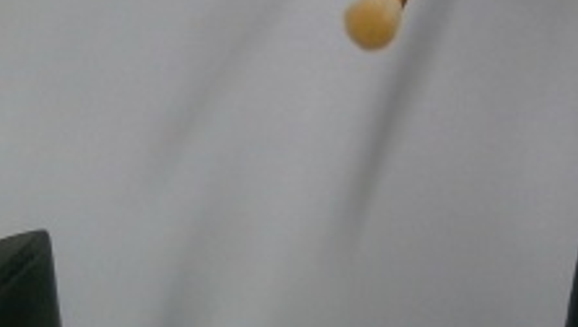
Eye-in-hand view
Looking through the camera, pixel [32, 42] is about 0.190 meters away.
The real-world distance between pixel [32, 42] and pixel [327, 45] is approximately 0.103 meters.
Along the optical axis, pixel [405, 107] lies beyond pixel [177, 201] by 0.028 meters.
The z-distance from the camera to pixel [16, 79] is 0.184 meters.
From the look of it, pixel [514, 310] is 0.185 meters from the camera.
